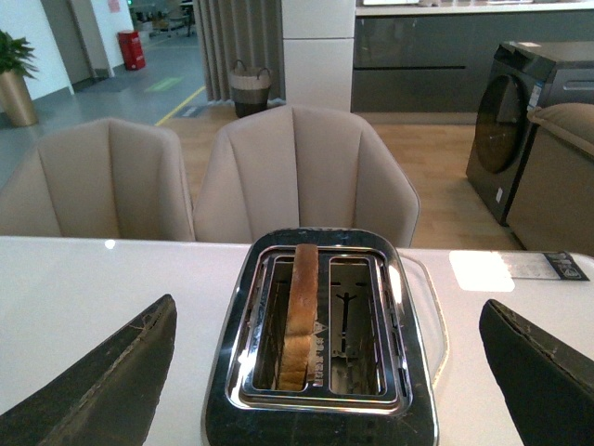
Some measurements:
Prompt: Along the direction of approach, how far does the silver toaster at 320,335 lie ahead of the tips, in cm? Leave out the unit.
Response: 12.4

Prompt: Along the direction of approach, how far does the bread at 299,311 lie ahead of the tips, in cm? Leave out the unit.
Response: 11.6

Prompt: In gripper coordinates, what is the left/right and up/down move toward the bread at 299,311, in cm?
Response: 0.7 to the left, 10.8 down

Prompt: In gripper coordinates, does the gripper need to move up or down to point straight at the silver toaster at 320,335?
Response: down

